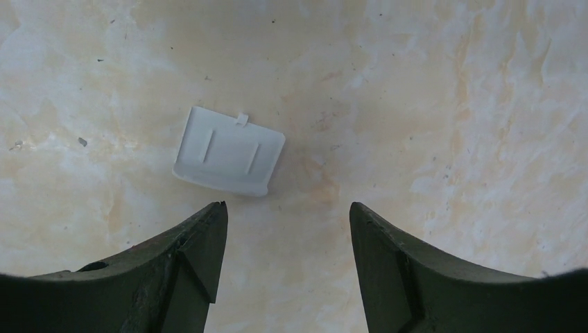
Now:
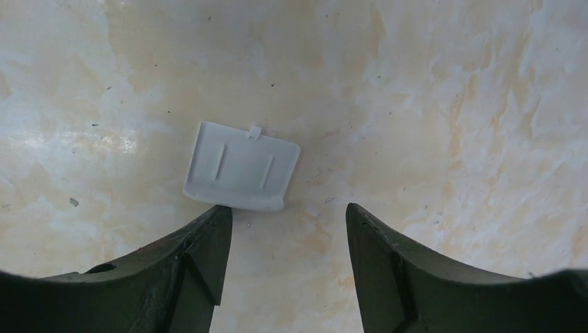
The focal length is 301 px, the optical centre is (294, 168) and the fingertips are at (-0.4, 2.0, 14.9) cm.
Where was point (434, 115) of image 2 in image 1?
[438, 58]
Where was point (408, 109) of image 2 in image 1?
[411, 51]
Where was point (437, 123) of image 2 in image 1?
[442, 67]
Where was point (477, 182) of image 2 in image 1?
[486, 134]
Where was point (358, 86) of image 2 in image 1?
[359, 23]
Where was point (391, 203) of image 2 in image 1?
[398, 154]
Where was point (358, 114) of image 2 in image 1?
[360, 54]
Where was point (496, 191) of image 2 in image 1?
[506, 144]
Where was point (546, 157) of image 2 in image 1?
[559, 109]
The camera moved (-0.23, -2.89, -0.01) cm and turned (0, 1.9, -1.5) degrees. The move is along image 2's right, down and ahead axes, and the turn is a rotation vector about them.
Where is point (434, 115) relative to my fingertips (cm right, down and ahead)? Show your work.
In image 1: (438, 58)
Lens distortion: small
Corrected for the turn = (438, 58) rotated by (0, -1.9, 1.5) degrees = (429, 63)
Shift in y = 63 - 115 = -52 px
Pixels from centre = 63 - 168 = -105 px
Depth = (focal length * move down - pixels from centre * move ahead) / shift = (301 * (-2.89) - (-105) * (-0.01)) / (-52) = (-869.89 - 1.05) / (-52) = -870.94 / (-52) = 16.7 cm
Right of the camera = (x - centre x) * depth / focal length = (434 - 294) * 16.7 / 301 = 7.8 cm
Down from the camera = (y - centre y) * depth / focal length = (115 - 168) * 16.7 / 301 = -2.9 cm
From the fingertips = (right, down, depth) - fingertips = (7.8, -2.9, 16.7) - (-0.4, 2.0, 14.9) = (8.2, -4.9, 1.8) cm
Would closing now pinch that exact spot? no
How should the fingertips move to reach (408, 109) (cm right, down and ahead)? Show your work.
In image 1: (411, 51)
Lens distortion: small
Corrected for the turn = (411, 51) rotated by (0, -1.9, 1.5) degrees = (403, 55)
Shift in y = 55 - 109 = -54 px
Pixels from centre = 55 - 168 = -113 px
Depth = (focal length * move down - pixels from centre * move ahead) / shift = (301 * (-2.89) - (-113) * (-0.01)) / (-54) = (-869.89 - 1.13) / (-54) = -871.02 / (-54) = 16.1 cm
Right of the camera = (x - centre x) * depth / focal length = (408 - 294) * 16.1 / 301 = 6.1 cm
Down from the camera = (y - centre y) * depth / focal length = (109 - 168) * 16.1 / 301 = -3.2 cm
From the fingertips = (right, down, depth) - fingertips = (6.1, -3.2, 16.1) - (-0.4, 2.0, 14.9) = (6.5, -5.2, 1.2) cm
Would closing now pinch that exact spot? no
